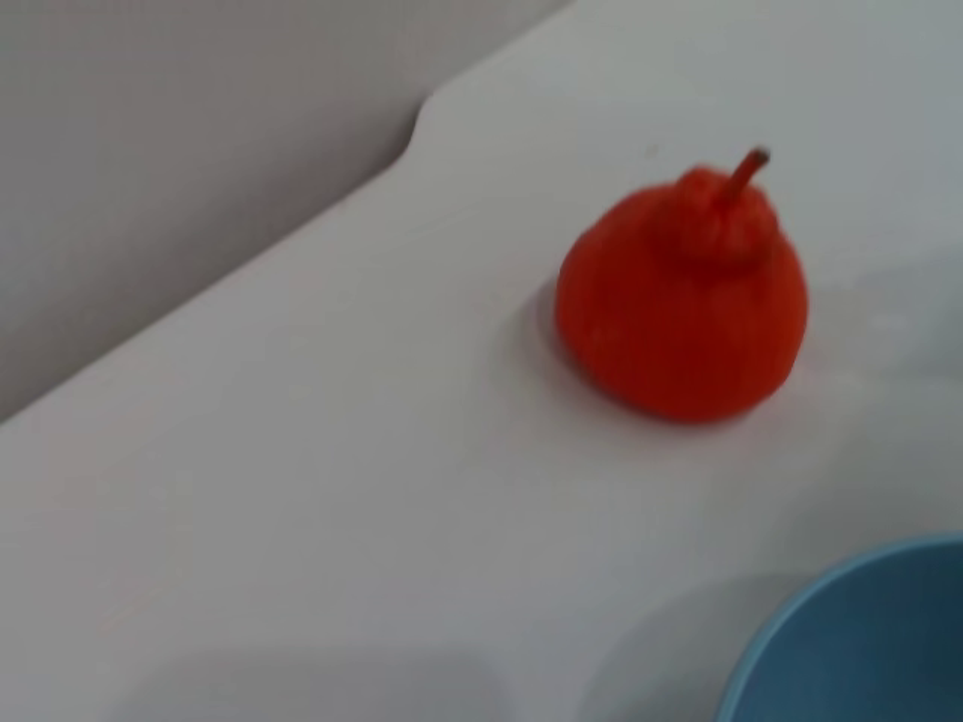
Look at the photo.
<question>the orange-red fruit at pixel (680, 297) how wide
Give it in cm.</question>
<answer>8.1</answer>
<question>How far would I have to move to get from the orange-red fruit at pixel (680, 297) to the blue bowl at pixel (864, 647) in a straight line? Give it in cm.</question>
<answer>11.2</answer>
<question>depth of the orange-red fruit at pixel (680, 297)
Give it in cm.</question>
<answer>28.6</answer>
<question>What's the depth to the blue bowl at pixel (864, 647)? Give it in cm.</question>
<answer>23.6</answer>
